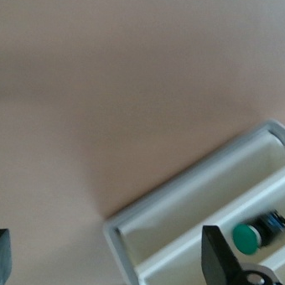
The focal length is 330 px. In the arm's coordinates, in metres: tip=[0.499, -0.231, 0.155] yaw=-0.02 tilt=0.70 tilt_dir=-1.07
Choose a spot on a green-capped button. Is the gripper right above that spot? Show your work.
Green-capped button: pixel (247, 236)
Going straight down, the gripper lands at: (41, 77)
Gap right in the image: about 0.195 m
Gap up in the image: about -0.231 m
Image right, in the arm's axes = (cos(yaw), sin(yaw)) = (cos(-0.02), sin(-0.02)) = (1.000, -0.020)
Image up, in the arm's axes = (-sin(yaw), cos(yaw)) = (0.020, 1.000)
Move = gap right * image right + gap up * image up = 0.195 * (1.000, -0.020) + (-0.231) * (0.020, 1.000) = (0.190, -0.235) m
Goal = tip + move = (0.499, -0.231) + (0.190, -0.235) = (0.689, -0.466) m
Distance to move = sqrt(0.190^2 + (-0.235)^2) = 0.302 m
Lined up (within 0.02 m)? 0.302 >= 0.02, so no
